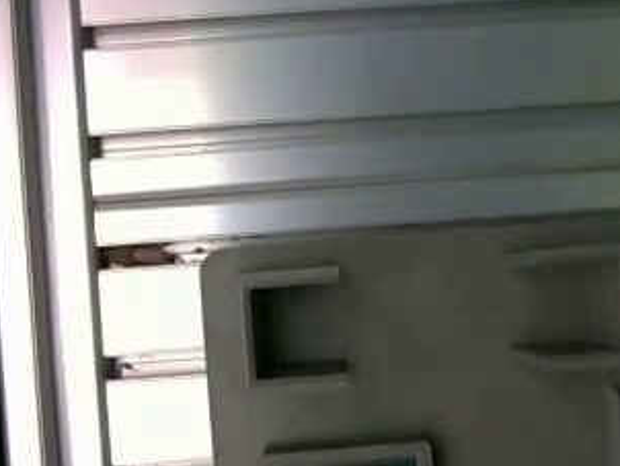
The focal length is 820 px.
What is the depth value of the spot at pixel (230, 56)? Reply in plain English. About 29.5 cm from the camera.
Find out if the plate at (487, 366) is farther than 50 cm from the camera No
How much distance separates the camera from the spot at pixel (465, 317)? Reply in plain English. About 28.7 cm from the camera.
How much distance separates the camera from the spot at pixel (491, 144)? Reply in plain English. It's about 29.6 cm away.
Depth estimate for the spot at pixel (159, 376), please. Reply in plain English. I'd estimate 29.2 cm.
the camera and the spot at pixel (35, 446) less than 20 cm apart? No
